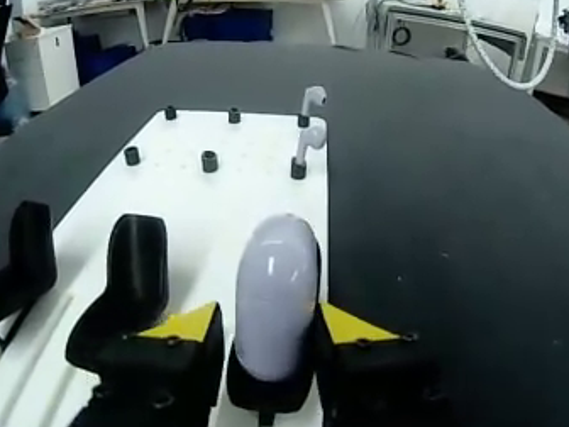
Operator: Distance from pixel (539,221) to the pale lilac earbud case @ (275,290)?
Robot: 22.6 centimetres
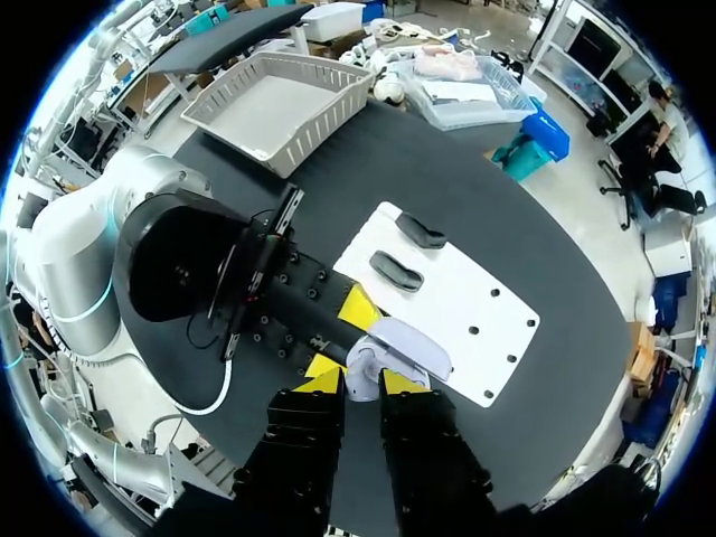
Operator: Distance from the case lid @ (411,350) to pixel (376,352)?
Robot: 2.3 centimetres
